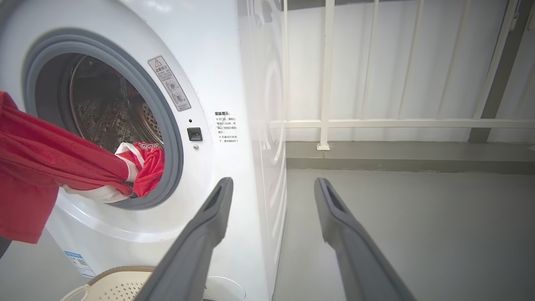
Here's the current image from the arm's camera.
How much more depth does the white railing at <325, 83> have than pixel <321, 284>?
49.5 centimetres more distance.
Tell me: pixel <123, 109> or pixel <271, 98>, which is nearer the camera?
It looks like pixel <271, 98> is nearer.
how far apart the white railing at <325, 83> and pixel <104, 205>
104.0 centimetres or so.
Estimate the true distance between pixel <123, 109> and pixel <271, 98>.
It comes to 56.5 centimetres.
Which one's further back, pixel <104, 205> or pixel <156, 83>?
That would be pixel <104, 205>.
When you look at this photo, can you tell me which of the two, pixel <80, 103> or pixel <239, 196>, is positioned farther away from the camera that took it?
It's pixel <80, 103>.
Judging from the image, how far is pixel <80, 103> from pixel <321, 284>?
About 78.0 centimetres, straight-line.
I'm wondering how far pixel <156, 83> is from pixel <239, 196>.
Roughly 21.6 centimetres.
